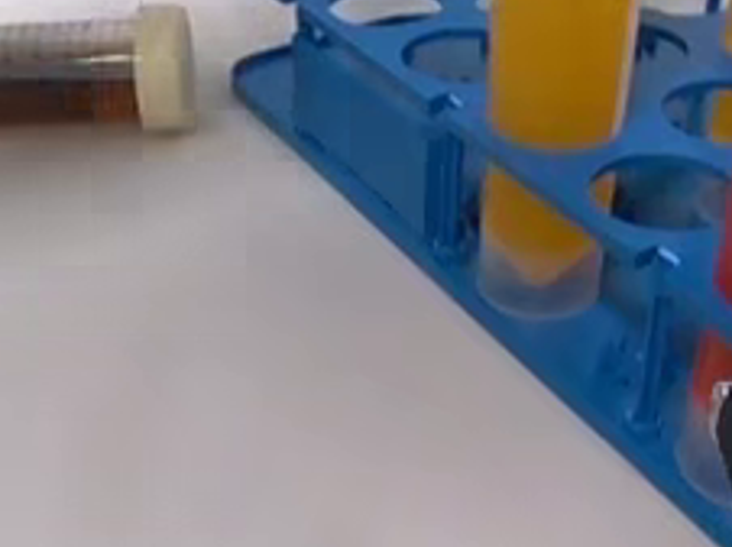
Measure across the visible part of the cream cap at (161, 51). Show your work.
Physical span ≈ 3.4 cm
Endpoints: (158, 4), (168, 130)
Span in the image = √((168 - 158)² + (130 - 4)²) = 126 px
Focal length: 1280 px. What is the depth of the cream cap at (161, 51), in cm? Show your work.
Distance = focal length · physical span / span in the image = 1280 · 3.4 / 126 = 34.5 cm
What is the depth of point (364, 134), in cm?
30.1
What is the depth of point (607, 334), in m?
0.262
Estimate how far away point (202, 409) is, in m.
0.261
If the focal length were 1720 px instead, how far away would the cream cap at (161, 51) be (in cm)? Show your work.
Distance = focal length · physical span / span in the image = 1720 · 3.4 / 126 = 46.4 cm
